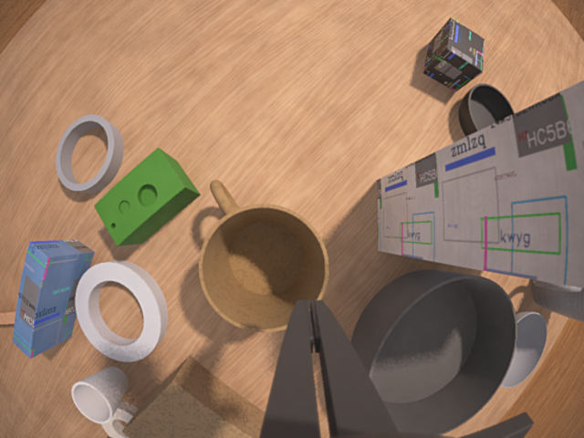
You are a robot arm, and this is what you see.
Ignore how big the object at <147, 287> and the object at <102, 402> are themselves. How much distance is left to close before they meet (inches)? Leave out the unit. 0.9
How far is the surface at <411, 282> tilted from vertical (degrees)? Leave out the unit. 3
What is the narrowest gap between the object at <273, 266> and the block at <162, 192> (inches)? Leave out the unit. 0.9
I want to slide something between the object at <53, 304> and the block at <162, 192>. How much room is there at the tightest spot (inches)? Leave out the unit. 2.4
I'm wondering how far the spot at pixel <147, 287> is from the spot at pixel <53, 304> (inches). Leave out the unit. 4.6
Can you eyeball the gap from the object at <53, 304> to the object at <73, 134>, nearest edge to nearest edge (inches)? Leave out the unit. 2.3
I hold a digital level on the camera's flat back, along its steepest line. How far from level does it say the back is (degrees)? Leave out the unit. 4
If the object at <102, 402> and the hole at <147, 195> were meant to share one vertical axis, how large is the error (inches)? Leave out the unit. 9.5
